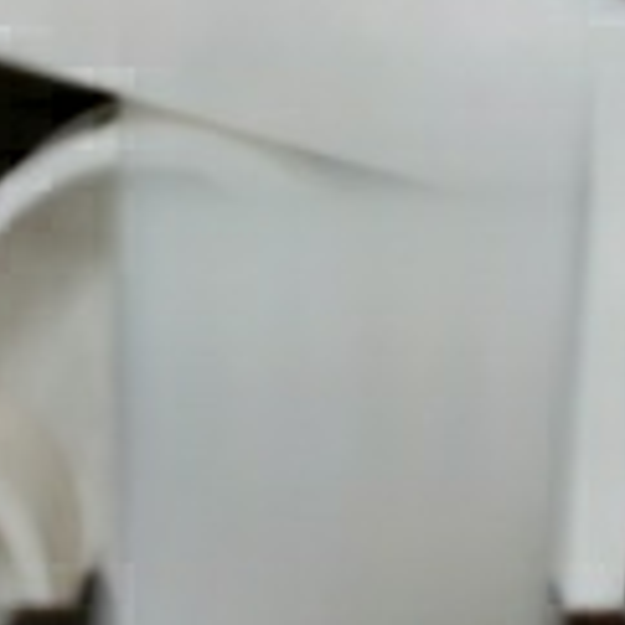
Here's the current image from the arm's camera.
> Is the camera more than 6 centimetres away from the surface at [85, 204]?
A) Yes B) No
A)
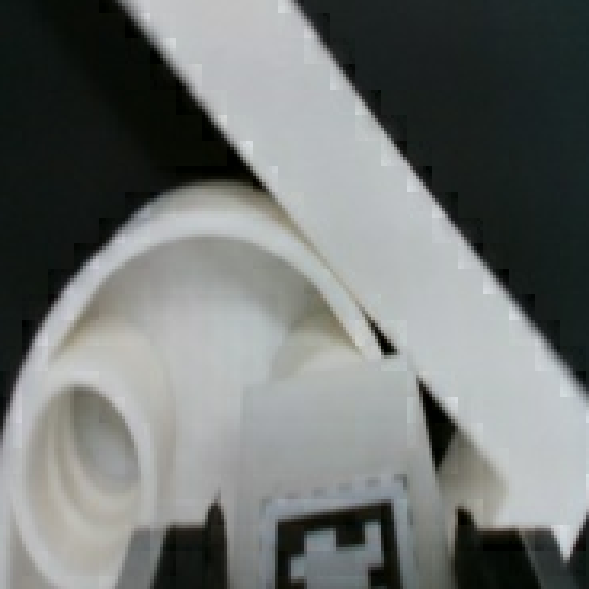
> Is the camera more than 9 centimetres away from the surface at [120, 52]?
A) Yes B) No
A)
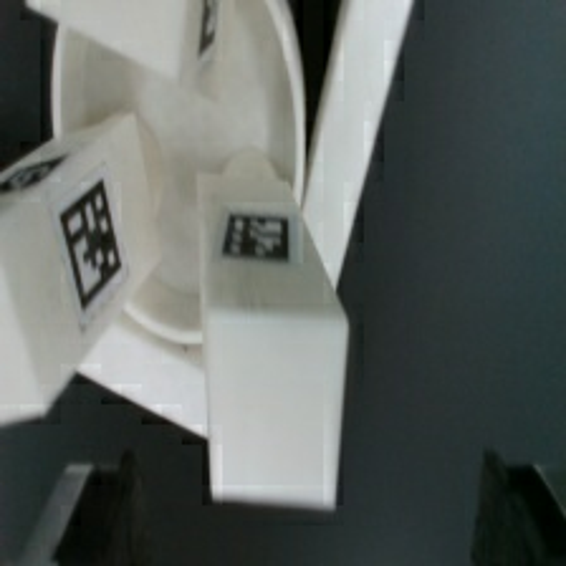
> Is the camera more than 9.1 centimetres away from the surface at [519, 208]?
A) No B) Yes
B)
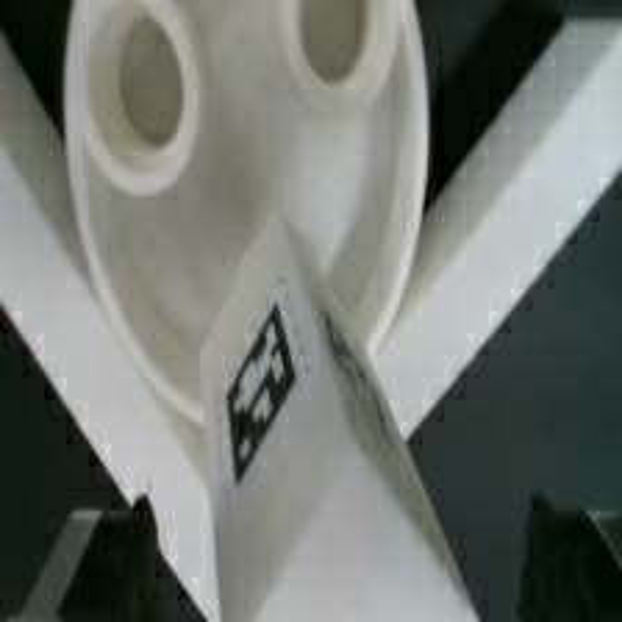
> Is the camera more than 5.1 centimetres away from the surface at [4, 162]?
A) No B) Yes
B)
